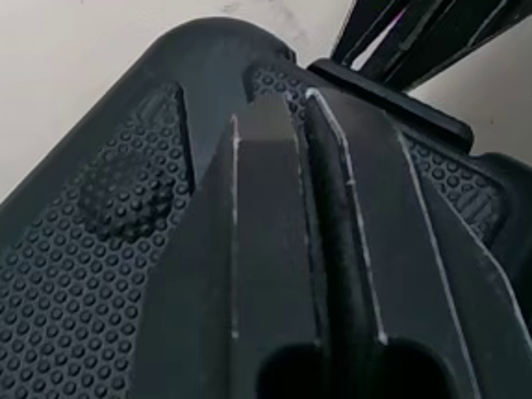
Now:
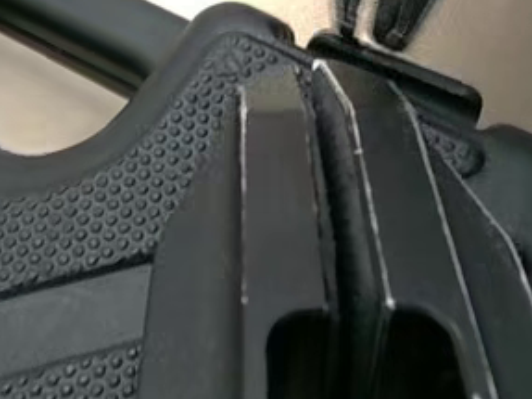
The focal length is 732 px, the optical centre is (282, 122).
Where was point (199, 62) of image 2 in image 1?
moved
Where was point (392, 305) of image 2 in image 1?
on the gripper
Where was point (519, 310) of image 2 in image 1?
on the gripper
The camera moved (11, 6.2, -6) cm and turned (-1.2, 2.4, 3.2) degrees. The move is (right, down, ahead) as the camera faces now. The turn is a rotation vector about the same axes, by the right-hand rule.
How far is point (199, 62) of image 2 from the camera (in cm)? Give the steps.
Match in image 1: it moved, so can't triangulate
Depth ≈ 11.3 cm
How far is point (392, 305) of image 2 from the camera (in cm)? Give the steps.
Match in image 1: it moves with the camera, so can't triangulate
Depth ≈ 5.8 cm
